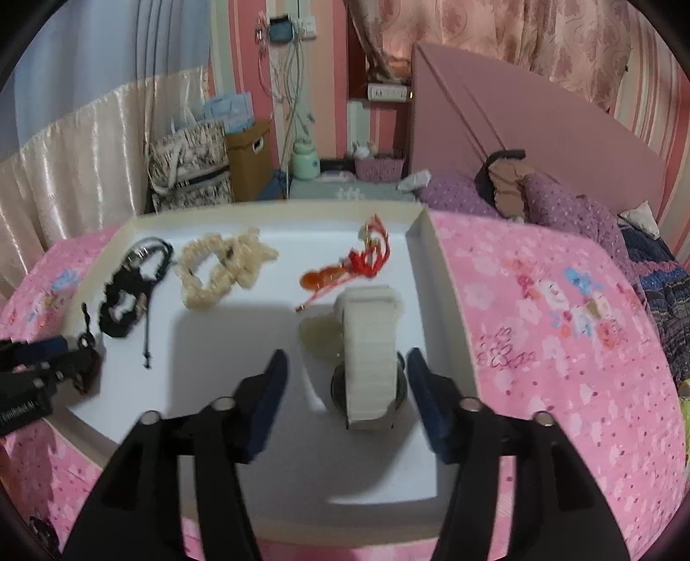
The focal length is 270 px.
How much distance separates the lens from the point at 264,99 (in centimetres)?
82.6

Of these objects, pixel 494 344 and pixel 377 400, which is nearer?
pixel 377 400

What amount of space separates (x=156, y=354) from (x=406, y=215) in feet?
0.794

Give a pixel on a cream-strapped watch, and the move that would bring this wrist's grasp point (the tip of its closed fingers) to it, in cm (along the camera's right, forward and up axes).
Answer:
(369,358), offset (0.8, -2.7, 0.7)

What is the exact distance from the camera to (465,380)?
0.418 ft

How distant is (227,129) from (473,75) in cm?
87.8

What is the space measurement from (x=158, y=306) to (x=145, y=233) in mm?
120

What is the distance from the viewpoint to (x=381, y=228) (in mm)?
227

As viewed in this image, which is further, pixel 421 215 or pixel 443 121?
pixel 443 121

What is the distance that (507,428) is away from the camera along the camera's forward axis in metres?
0.061

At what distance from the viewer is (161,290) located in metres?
0.202

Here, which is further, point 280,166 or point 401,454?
point 280,166

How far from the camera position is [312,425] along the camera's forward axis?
5.37 inches

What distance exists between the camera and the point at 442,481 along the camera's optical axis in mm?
110

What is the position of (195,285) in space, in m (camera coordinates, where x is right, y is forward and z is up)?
(-0.118, 0.185, -0.002)

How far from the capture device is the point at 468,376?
0.125 meters

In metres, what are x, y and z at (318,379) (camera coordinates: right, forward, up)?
(-0.017, 0.156, -0.059)

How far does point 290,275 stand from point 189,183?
0.641 m
